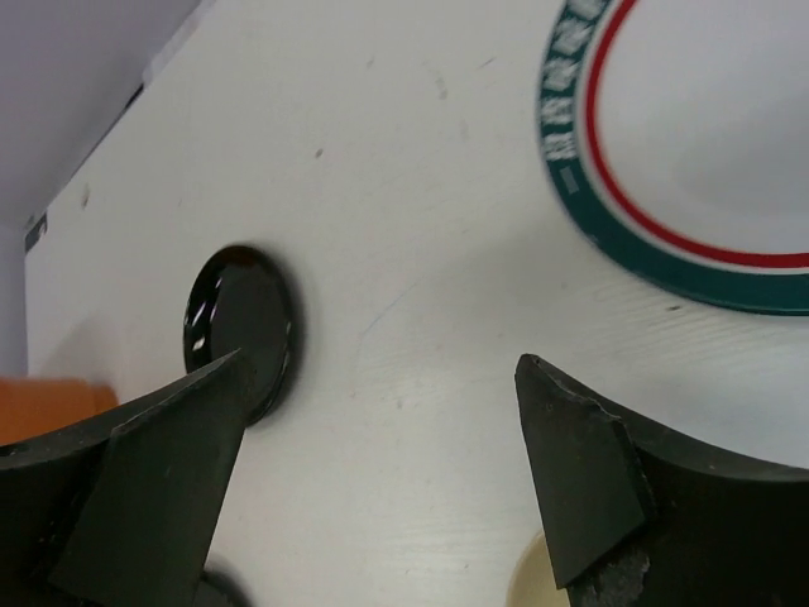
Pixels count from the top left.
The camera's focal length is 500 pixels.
The plate located at <673, 108> lies at roughly 221 mm from the camera.
Centering the tool tip on the plate located at <673, 108> calls for a sideways translation of 126 mm right.
